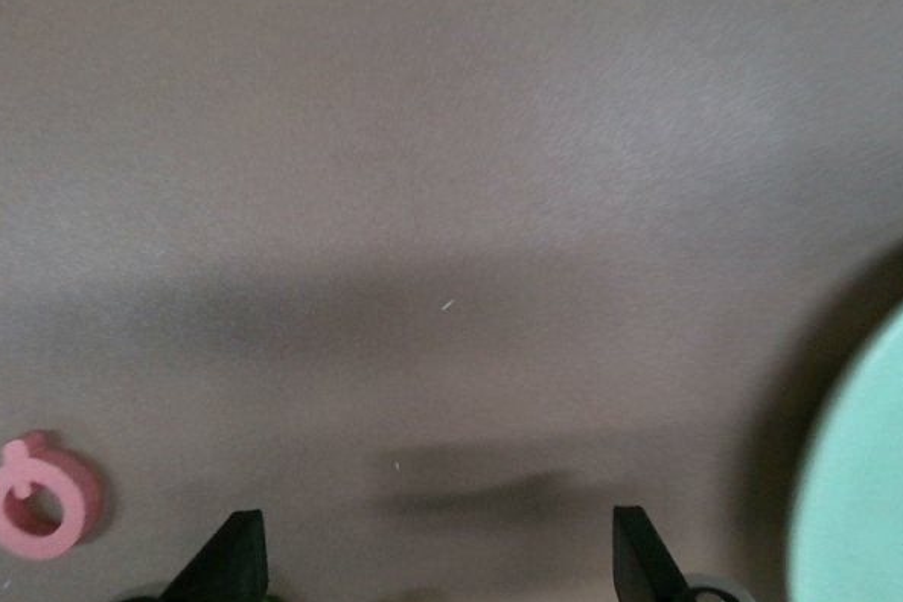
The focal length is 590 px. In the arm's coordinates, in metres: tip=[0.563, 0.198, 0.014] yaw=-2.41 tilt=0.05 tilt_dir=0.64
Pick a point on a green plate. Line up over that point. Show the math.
Green plate: at (876, 529)
Spot straight below the gripper: (446, 488)
Gap right in the picture: about 0.130 m
Gap up in the picture: about -0.012 m
Picture right, in the arm's axes = (cos(yaw), sin(yaw)) = (cos(-2.41), sin(-2.41)) = (-0.744, -0.668)
Picture up, in the arm's axes = (-sin(yaw), cos(yaw)) = (0.668, -0.744)
Move = gap right * picture right + gap up * picture up = 0.130 * (-0.744, -0.668) + (-0.012) * (0.668, -0.744) = (-0.105, -0.078) m
New position = tip + move = (0.563, 0.198) + (-0.105, -0.078) = (0.458, 0.120) m
Length of the move = sqrt((-0.105)^2 + (-0.078)^2) = 0.131 m
Already lined up (within 0.02 m)? 0.131 >= 0.02, so no
